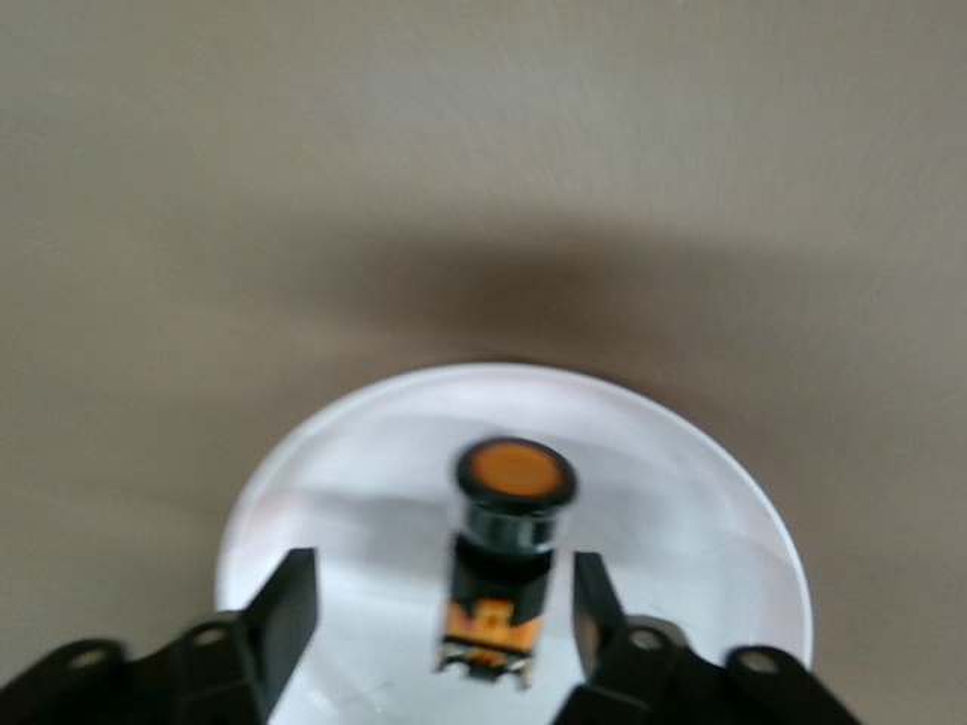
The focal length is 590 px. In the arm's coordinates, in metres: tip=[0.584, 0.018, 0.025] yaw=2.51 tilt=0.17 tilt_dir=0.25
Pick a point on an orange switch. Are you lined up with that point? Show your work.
Orange switch: at (511, 559)
Going straight down, the gripper lands at: (448, 577)
Offset right in the picture ≈ 0.018 m
Offset up in the picture ≈ 0.013 m
Picture right, in the arm's axes = (cos(yaw), sin(yaw)) = (cos(2.51), sin(2.51)) = (-0.807, 0.590)
Picture up, in the arm's axes = (-sin(yaw), cos(yaw)) = (-0.590, -0.807)
Move = offset right × picture right + offset up × picture up = 0.018 × (-0.807, 0.590) + 0.013 × (-0.590, -0.807) = (-0.022, 0.000) m
New position = tip + move = (0.584, 0.018) + (-0.022, 0.000) = (0.562, 0.018) m
Distance to move = √((-0.022)² + 0.000²) = 0.022 m
Lined up (within 0.02 m)? 0.022 ≥ 0.02, so no
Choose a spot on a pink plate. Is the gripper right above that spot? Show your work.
Pink plate: at (378, 452)
Going straight down, the gripper lands at: (448, 577)
Offset right in the picture ≈ -0.023 m
Offset up in the picture ≈ 0.030 m
Picture right, in the arm's axes = (cos(yaw), sin(yaw)) = (cos(2.51), sin(2.51)) = (-0.807, 0.590)
Picture up, in the arm's axes = (-sin(yaw), cos(yaw)) = (-0.590, -0.807)
Move = offset right × picture right + offset up × picture up = -0.023 × (-0.807, 0.590) + 0.030 × (-0.590, -0.807) = (0.001, -0.038) m
New position = tip + move = (0.584, 0.018) + (0.001, -0.038) = (0.585, -0.020) m
Distance to move = √(0.001² + (-0.038)²) = 0.038 m
Lined up (within 0.02 m)? 0.038 ≥ 0.02, so no
